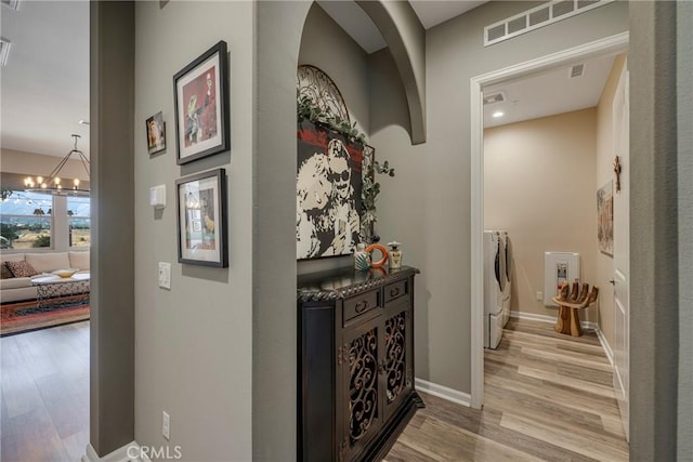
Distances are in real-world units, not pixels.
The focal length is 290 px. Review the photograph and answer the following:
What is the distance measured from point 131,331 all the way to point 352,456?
142 cm

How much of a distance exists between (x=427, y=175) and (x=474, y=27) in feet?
3.80

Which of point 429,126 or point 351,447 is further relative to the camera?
point 429,126

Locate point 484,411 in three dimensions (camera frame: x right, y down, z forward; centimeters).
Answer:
(102, 134, 212)

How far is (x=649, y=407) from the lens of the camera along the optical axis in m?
0.57

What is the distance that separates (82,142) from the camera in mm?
5336

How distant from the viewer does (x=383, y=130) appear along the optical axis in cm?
262

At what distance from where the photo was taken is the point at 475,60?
7.16ft

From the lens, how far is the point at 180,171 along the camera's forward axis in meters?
1.36

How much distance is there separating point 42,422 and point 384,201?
3057 millimetres

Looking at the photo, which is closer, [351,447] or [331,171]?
[351,447]

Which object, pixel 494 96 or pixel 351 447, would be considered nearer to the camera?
pixel 351 447

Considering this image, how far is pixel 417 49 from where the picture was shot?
7.44 ft

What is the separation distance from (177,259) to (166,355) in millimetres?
504

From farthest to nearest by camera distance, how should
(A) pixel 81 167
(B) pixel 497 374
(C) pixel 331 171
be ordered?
(A) pixel 81 167 → (B) pixel 497 374 → (C) pixel 331 171

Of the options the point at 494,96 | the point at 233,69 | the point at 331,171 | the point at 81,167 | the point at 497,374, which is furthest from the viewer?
the point at 81,167

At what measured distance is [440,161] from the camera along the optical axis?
2324mm

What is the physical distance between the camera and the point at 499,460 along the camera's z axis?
1.67 meters

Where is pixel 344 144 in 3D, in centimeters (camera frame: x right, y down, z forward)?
(-1, -69, 228)

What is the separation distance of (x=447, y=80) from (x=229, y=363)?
96.6 inches

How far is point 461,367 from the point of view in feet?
7.30

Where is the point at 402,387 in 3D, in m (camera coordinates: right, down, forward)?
(0.39, 1.11, 2.02)

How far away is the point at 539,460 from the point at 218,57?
2653 mm
